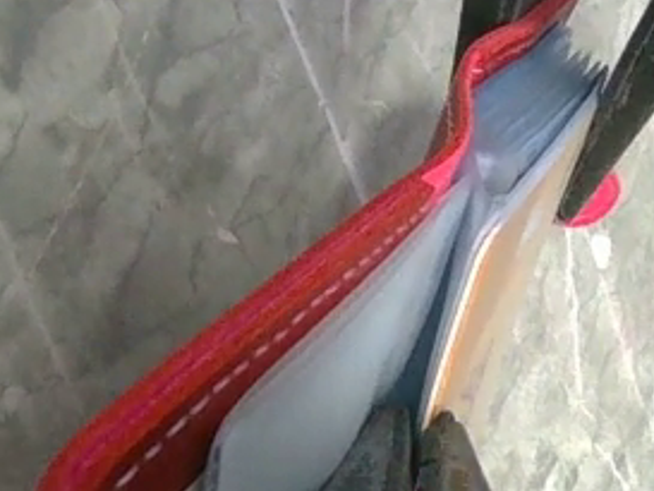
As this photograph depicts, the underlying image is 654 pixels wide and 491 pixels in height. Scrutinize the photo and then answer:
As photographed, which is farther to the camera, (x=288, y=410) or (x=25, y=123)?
(x=25, y=123)

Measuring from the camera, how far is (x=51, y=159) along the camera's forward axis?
189mm

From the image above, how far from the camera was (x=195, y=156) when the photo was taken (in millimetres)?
208

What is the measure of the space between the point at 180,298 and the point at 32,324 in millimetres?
29

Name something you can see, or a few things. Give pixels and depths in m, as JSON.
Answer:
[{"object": "card holder", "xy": [245, 334], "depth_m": 0.112}]

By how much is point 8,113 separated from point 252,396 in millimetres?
93

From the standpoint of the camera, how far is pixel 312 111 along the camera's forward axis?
22.7 cm

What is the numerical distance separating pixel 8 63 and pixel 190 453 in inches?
3.94

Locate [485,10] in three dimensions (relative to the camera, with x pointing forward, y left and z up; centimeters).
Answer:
(16.1, -2.5, 3.6)

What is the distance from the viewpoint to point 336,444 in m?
0.124

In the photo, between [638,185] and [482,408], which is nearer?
[482,408]

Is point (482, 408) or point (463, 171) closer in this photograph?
point (463, 171)

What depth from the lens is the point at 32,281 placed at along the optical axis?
18.4 cm

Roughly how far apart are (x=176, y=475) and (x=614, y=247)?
211mm

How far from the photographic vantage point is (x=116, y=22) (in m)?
0.200

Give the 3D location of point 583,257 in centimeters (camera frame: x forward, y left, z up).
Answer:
(28.3, -7.2, -0.3)

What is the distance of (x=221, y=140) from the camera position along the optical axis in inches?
8.34

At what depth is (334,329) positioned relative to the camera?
0.120m
